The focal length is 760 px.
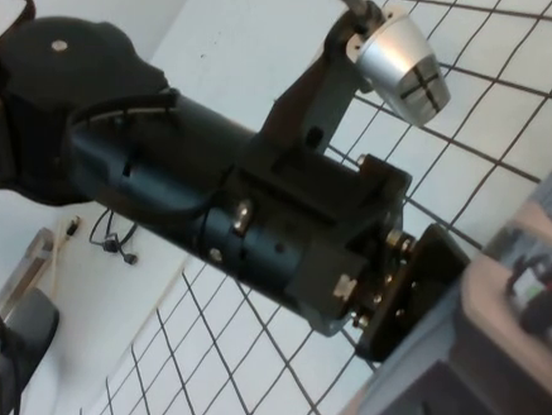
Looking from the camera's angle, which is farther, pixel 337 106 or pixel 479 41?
pixel 479 41

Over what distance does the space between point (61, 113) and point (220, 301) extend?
0.984 ft

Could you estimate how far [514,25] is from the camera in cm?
44.5

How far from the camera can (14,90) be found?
1.014 feet

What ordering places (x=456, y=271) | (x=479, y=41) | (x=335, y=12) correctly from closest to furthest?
(x=456, y=271) < (x=479, y=41) < (x=335, y=12)

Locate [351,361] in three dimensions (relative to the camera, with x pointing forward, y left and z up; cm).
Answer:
(41.2, -4.1, -8.4)

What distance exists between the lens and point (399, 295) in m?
0.273

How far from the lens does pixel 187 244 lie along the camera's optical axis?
0.995 feet

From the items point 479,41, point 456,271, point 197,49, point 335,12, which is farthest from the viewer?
point 197,49

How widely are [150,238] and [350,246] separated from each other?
21.60 inches

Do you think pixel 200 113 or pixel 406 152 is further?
pixel 406 152

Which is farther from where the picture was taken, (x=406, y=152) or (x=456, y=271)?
(x=406, y=152)

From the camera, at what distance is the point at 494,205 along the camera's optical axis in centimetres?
38.3

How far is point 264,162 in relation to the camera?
0.291m

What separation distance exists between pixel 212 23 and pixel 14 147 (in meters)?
0.710

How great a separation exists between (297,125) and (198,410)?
0.292 m

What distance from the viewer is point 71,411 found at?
74.0 centimetres

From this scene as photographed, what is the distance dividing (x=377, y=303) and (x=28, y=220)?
1.048 meters

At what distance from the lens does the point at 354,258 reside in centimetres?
26.2

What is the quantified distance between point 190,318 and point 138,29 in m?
0.688

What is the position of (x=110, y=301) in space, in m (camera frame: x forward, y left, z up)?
(0.806, 0.174, -0.099)

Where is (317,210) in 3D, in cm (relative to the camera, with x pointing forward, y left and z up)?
(27.9, -1.5, -0.1)

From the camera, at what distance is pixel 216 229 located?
29.0 cm
